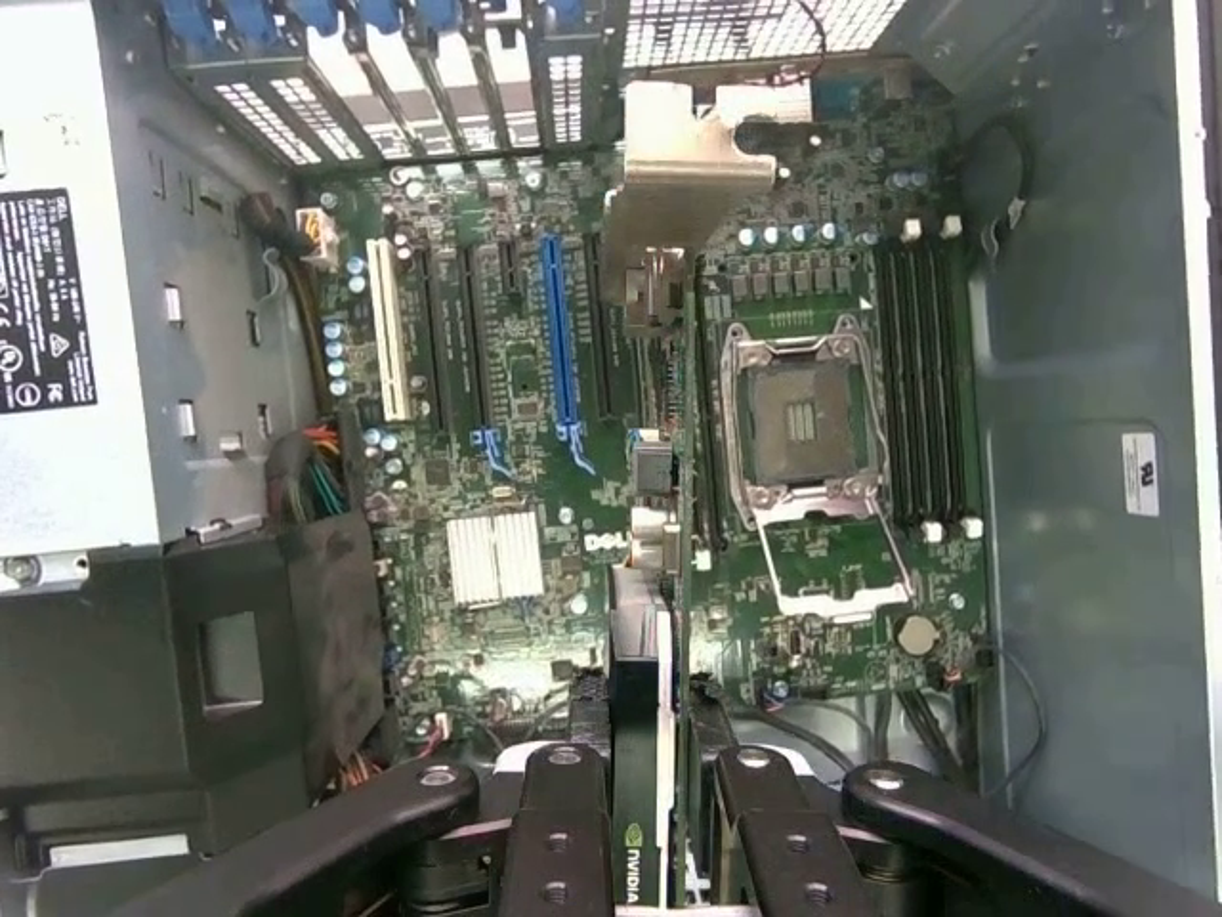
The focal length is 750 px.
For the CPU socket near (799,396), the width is 8 cm.
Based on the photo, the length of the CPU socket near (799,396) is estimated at 14 cm.
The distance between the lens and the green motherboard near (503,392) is 37 cm.
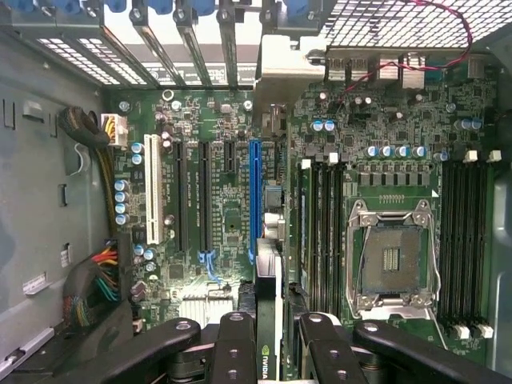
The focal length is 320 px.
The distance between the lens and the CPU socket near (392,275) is 27 cm.
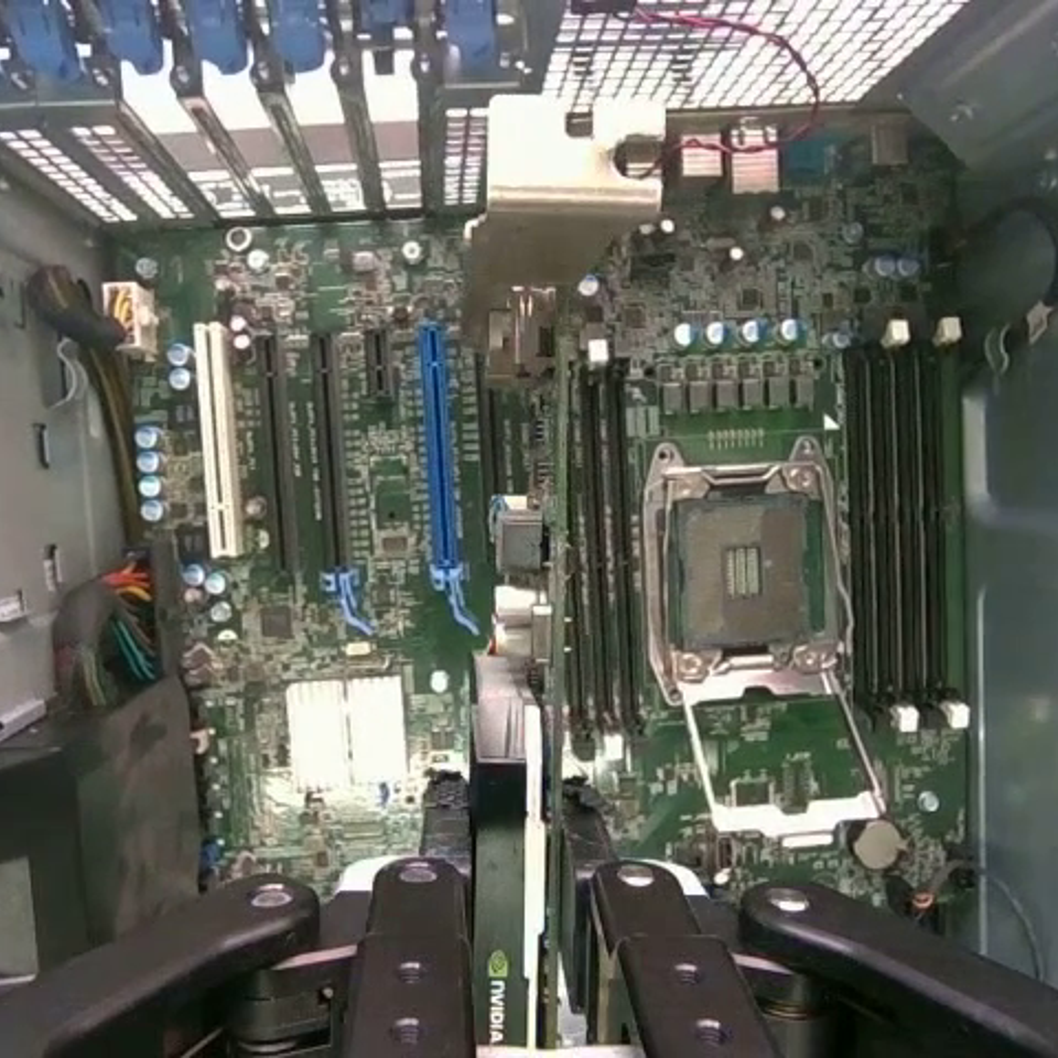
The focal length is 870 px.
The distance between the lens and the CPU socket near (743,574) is 34 cm.
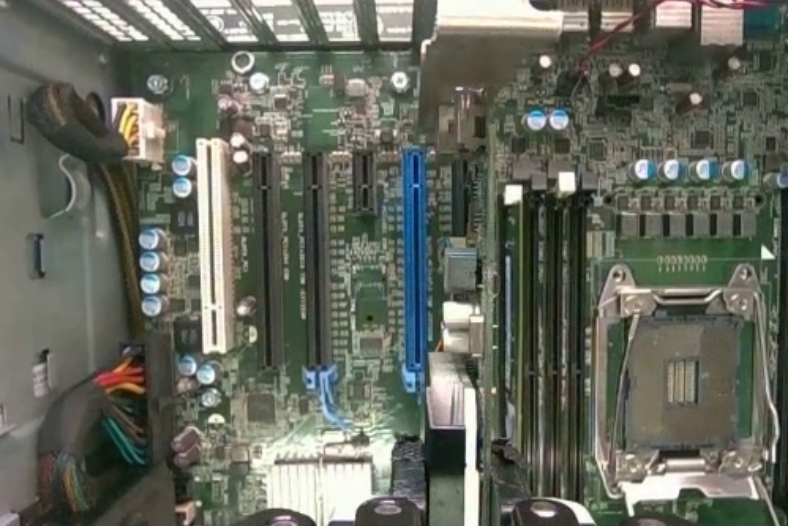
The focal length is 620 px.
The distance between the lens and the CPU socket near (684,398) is 27 cm.
